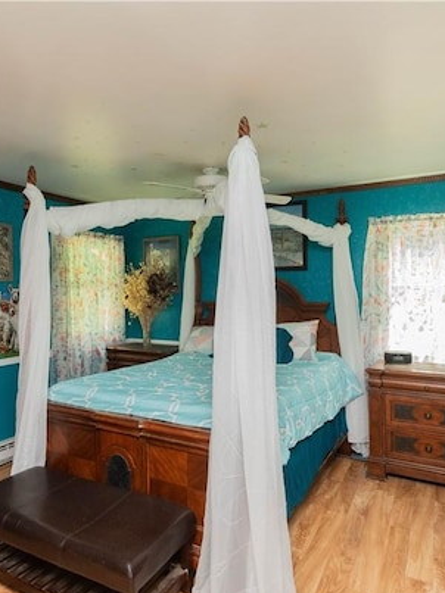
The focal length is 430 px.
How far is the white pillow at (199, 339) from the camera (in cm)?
418.8
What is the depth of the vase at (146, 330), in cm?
464.1
